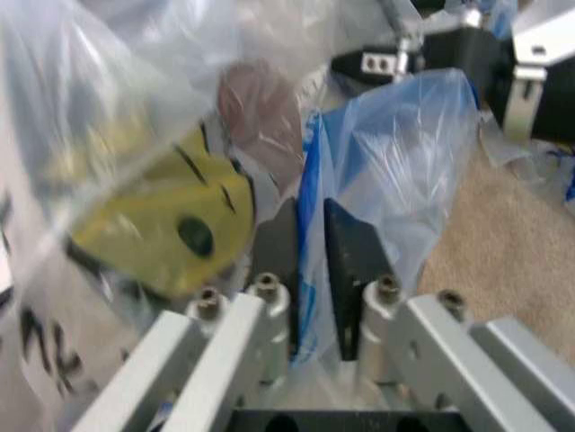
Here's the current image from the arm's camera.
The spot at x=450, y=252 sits 632 millimeters from the camera.
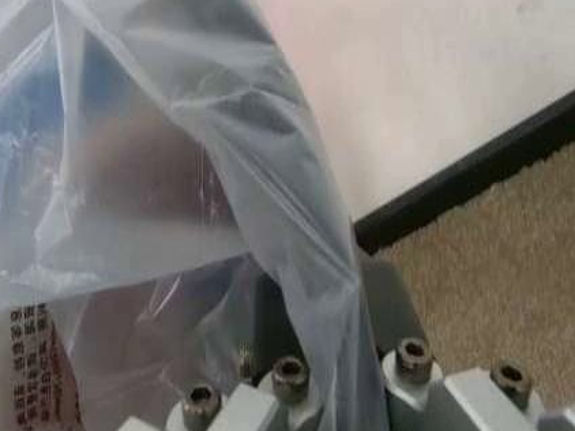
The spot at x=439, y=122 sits 431 millimeters from the camera.
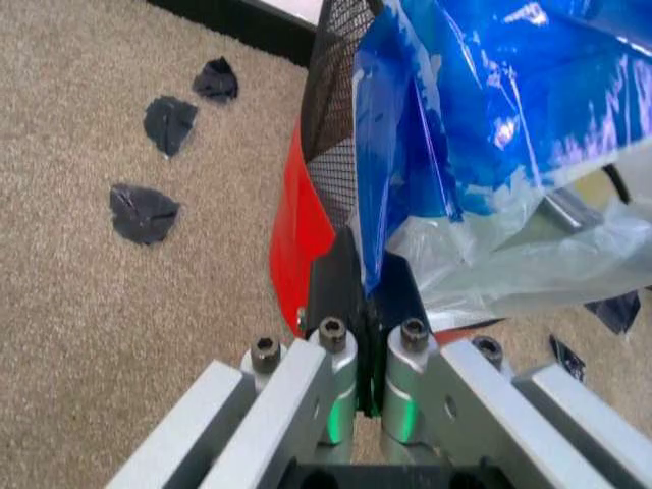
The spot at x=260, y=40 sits 449 millimeters from the camera.
